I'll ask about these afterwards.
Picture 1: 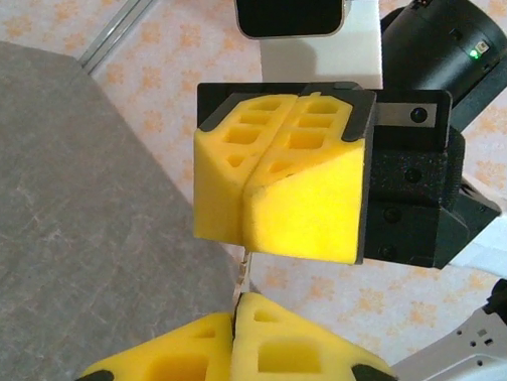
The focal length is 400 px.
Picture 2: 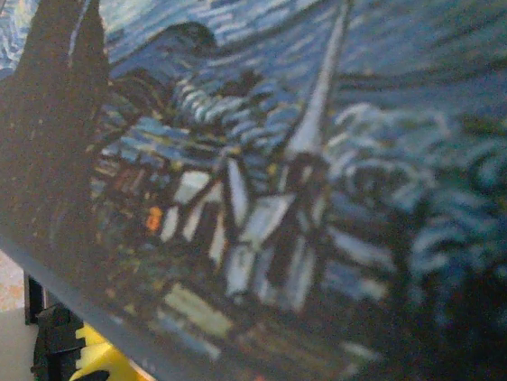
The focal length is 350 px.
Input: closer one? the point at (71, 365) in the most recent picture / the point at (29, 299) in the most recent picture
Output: the point at (71, 365) in the most recent picture
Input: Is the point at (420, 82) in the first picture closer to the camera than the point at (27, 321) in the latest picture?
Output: no
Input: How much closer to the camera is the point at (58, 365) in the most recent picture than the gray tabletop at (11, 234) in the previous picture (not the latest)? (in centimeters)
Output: 28.9 centimetres
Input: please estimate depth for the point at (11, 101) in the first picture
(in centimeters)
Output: around 57.3 centimetres
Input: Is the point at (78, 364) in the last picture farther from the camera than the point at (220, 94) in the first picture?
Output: no
